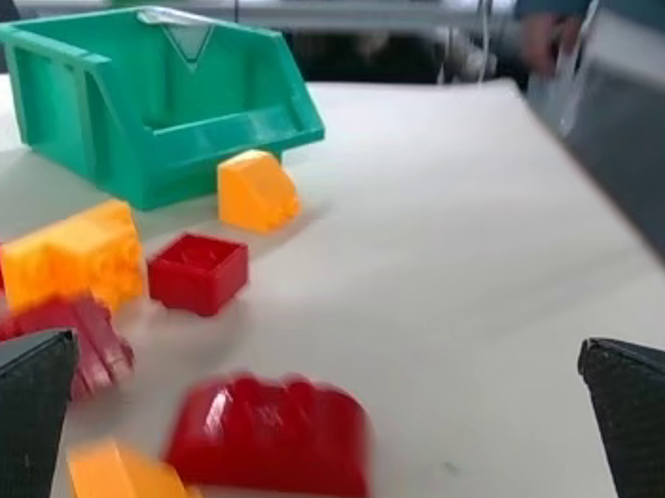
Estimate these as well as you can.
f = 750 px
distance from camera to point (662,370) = 8.8 cm
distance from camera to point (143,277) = 35.3 cm
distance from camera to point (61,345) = 9.5 cm
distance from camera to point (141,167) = 42.2 cm
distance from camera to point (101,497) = 17.8 cm
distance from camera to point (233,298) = 34.2 cm
